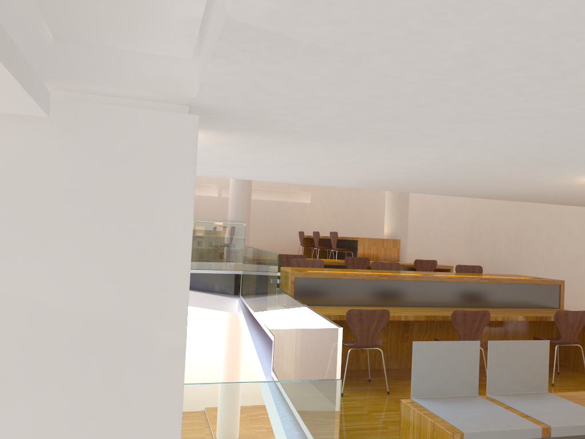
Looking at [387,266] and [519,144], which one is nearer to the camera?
[519,144]

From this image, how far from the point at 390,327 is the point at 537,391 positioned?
1.88 m

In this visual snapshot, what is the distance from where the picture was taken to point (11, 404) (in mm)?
1062

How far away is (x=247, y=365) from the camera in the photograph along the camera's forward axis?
11519 millimetres

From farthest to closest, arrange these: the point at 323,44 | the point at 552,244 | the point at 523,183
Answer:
the point at 552,244 → the point at 523,183 → the point at 323,44

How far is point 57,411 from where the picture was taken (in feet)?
3.56

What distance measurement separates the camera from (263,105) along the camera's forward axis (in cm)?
117

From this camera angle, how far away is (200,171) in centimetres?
252

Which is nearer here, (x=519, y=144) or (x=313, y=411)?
(x=519, y=144)

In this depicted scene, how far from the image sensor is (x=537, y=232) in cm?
798

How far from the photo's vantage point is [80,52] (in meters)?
1.07

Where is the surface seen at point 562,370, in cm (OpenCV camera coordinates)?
(281, 157, 527)

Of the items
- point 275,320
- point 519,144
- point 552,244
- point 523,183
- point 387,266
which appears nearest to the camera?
point 519,144

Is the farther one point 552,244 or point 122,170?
point 552,244

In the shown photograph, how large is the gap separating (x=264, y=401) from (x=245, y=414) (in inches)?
4.6

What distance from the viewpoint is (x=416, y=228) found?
1160cm

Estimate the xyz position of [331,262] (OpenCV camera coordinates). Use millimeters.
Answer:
(573, 632, 7420)

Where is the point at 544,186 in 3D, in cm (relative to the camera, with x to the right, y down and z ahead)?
(121, -16, 242)

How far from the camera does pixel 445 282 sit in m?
5.24

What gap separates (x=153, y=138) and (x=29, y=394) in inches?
24.0

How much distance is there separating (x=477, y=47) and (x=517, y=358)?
9.49 feet

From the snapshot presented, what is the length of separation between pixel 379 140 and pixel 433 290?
13.1 feet

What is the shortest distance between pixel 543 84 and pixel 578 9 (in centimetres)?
31
